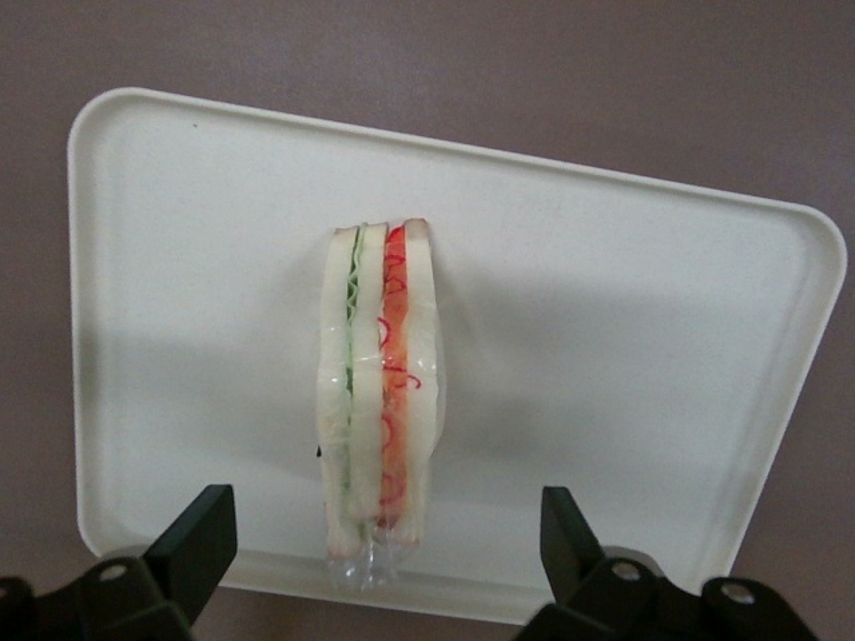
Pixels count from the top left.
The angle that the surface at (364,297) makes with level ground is 55°.
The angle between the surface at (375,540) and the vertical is 82°.
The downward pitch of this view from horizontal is 75°.
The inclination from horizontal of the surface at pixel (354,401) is 22°.
